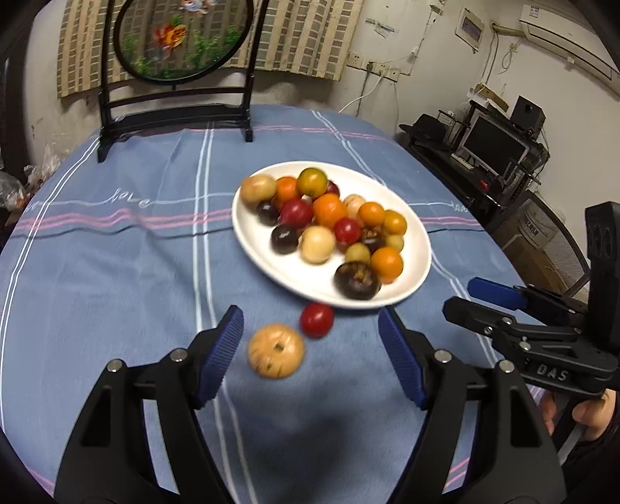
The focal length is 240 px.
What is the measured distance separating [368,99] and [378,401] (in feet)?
4.516

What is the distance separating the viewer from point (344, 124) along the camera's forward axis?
0.618 metres

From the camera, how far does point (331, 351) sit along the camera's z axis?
0.198 metres

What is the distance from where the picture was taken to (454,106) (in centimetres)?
121.1

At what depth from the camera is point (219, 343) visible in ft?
0.278

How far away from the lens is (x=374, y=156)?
0.502 m

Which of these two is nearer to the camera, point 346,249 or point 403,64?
point 346,249

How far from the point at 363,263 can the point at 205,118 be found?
1.532 ft

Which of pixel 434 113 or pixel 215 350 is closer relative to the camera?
pixel 215 350

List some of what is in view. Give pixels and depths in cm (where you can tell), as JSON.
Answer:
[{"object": "red fruit", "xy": [317, 320], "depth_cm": 19.3}, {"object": "tan apple-like fruit", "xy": [276, 351], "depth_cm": 16.4}, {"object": "monitor", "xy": [496, 147], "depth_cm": 103.2}, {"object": "white plate", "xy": [411, 271], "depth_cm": 26.7}, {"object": "black-framed round goldfish screen", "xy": [182, 39]}, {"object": "blue striped cloth", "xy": [116, 271], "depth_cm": 18.9}]

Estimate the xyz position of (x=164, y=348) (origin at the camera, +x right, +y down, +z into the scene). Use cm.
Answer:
(-12.4, 8.7, 16.1)

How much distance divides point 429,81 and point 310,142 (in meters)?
1.235

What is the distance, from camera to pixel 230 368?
0.165 metres

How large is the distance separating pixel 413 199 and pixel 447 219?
0.254 feet

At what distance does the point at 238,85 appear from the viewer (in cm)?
90.4

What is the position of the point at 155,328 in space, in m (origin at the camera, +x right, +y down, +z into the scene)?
(-0.136, 0.073, 0.171)

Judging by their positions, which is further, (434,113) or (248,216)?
(434,113)

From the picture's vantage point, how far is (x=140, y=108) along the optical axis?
0.772 metres
